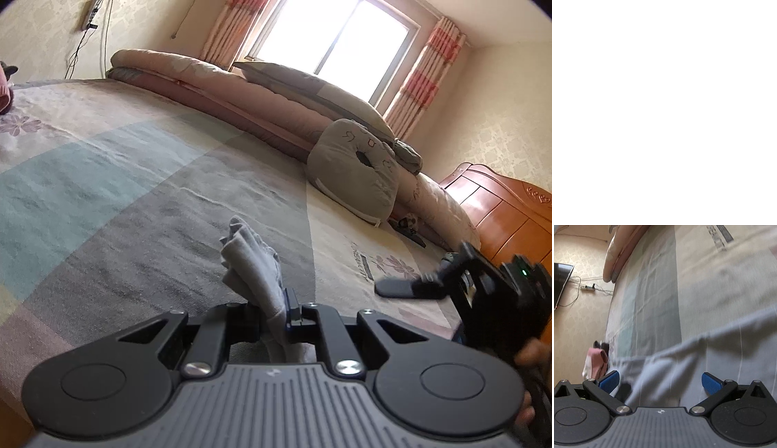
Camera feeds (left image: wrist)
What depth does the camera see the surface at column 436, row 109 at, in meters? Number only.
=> 2.154
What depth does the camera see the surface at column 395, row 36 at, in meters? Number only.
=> 1.960
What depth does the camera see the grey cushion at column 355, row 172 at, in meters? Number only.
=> 0.695
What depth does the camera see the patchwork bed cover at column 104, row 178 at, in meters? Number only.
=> 0.268
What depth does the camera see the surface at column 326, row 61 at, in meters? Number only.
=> 2.224
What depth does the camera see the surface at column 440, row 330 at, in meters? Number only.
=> 0.374
